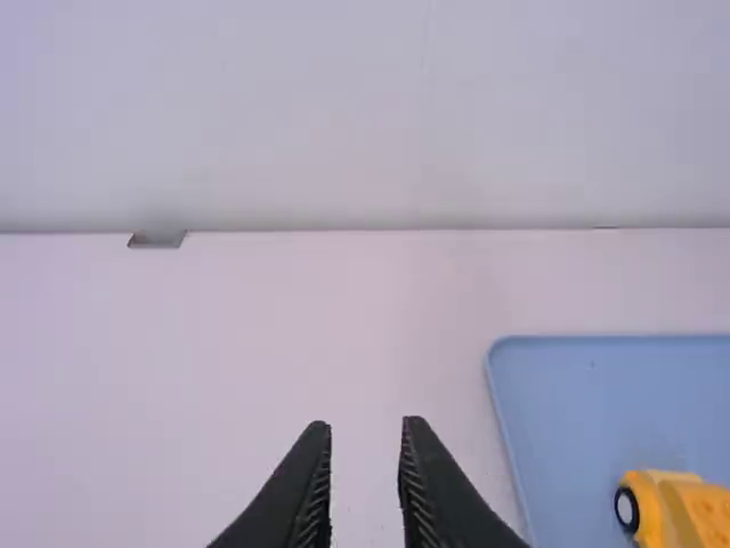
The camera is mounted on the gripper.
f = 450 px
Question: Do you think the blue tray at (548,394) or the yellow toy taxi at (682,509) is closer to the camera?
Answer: yellow toy taxi

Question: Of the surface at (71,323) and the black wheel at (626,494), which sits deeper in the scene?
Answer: surface at (71,323)

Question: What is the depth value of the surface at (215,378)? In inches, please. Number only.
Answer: 15.6

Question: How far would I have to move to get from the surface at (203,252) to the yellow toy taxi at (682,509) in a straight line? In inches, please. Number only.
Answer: 19.6

